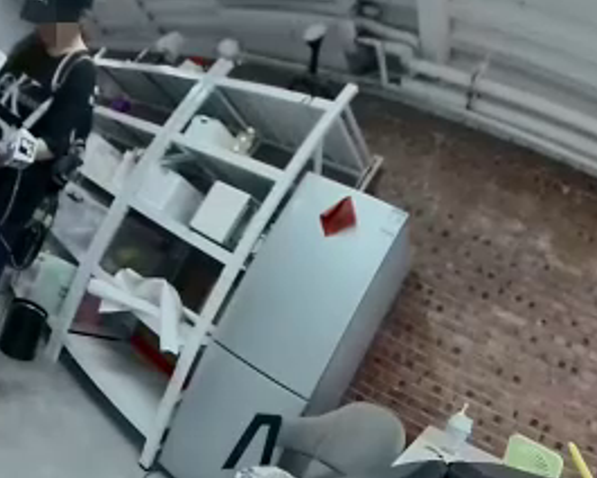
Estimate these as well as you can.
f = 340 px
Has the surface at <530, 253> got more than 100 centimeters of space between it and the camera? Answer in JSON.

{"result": true}

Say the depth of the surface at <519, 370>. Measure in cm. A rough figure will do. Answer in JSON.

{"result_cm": 142}

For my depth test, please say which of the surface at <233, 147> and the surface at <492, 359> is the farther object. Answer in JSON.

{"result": "surface at <233, 147>"}

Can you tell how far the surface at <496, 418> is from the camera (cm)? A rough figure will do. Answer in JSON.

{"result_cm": 138}

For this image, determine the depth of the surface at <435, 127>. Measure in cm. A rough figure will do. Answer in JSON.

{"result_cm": 220}

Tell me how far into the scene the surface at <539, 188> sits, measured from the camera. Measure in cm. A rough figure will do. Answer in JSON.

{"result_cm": 175}

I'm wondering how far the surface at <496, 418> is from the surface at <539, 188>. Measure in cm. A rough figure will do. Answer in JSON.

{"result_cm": 143}

